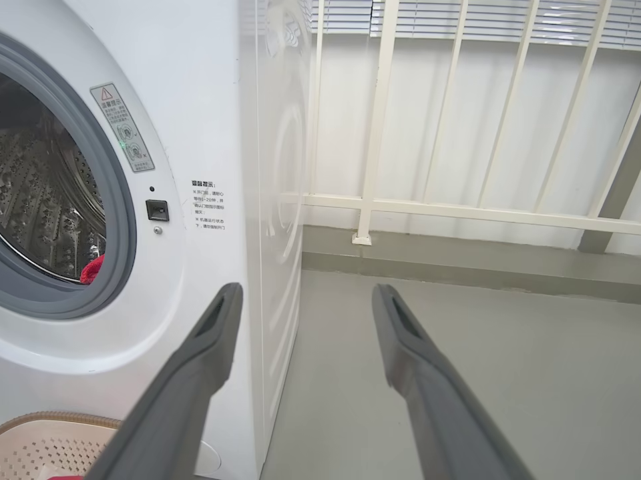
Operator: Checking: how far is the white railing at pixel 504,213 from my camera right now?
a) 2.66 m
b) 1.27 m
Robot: b) 1.27 m
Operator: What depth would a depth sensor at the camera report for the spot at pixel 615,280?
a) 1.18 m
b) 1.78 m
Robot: a) 1.18 m
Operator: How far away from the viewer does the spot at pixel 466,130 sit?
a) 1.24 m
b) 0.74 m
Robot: a) 1.24 m
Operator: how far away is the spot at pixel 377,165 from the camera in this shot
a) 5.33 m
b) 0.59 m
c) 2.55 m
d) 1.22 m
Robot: d) 1.22 m
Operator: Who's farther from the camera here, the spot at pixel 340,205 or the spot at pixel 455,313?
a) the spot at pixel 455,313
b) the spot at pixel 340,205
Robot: b) the spot at pixel 340,205
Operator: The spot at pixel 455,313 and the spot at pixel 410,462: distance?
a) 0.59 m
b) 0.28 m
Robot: a) 0.59 m
